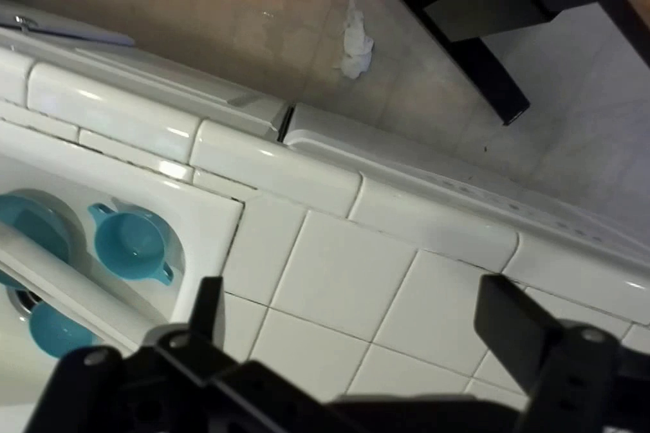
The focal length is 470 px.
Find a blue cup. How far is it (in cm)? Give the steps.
Position in the image: (131, 230)
Edge pixels: (95, 241), (166, 246)
Apparent size = √((166 - 95)² + (246 - 241)²) = 71 px
Physical size ≈ 9.5 cm
Depth = focal length · physical size / apparent size = 470 · 9.5 / 71 = 62.9 cm
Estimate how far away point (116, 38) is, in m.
1.065
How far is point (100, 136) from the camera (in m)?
0.437
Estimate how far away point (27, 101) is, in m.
0.431
